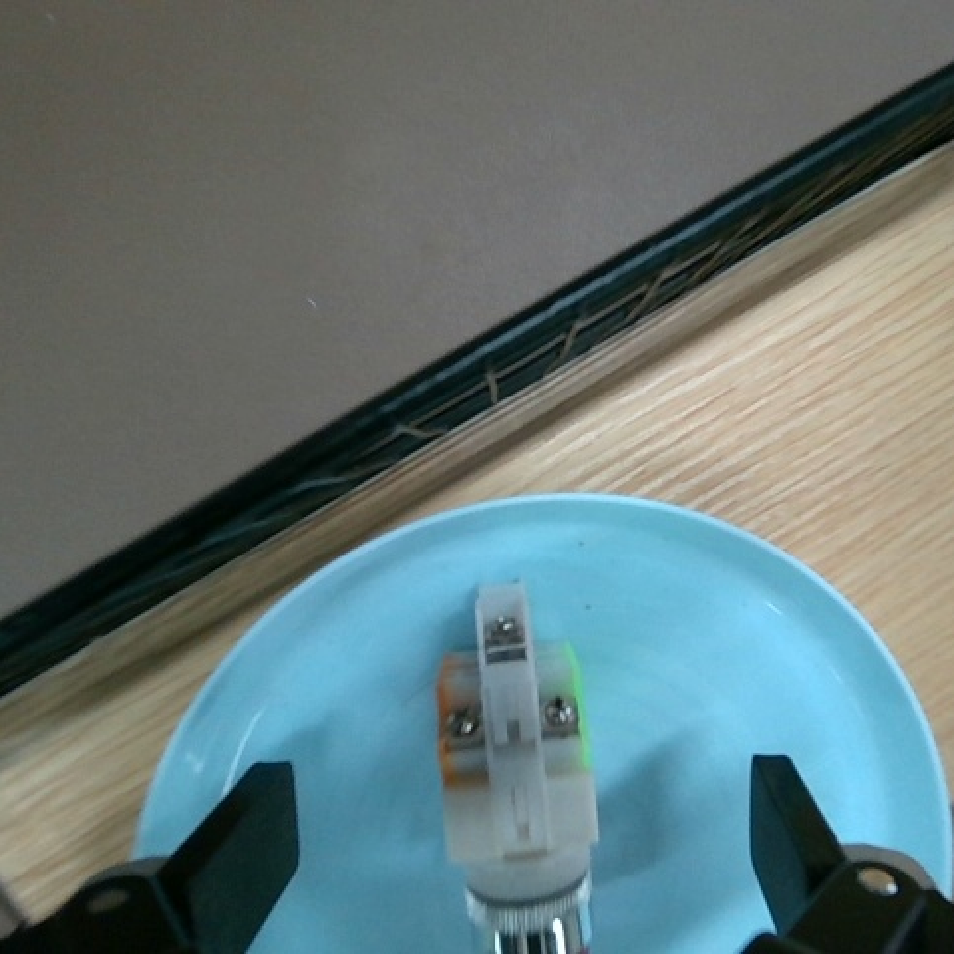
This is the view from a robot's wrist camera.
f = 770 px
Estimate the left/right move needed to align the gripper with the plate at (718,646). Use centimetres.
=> Right 4.5 centimetres.
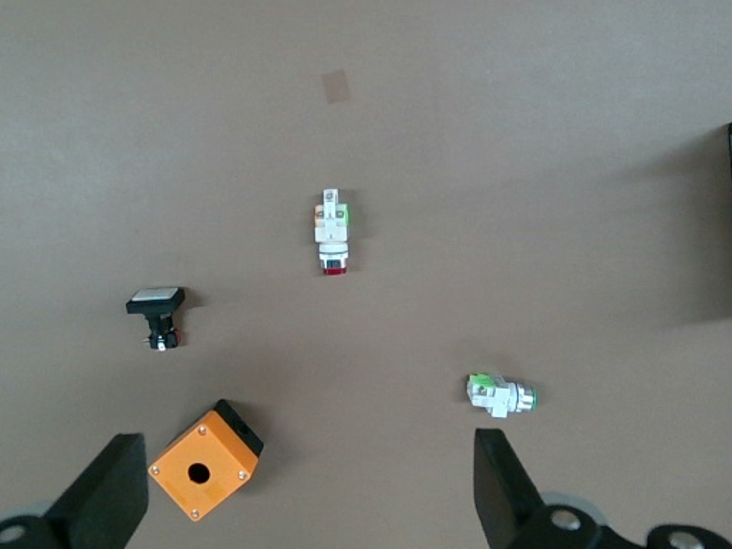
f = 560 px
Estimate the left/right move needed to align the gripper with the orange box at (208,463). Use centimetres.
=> Left 12.4 centimetres.
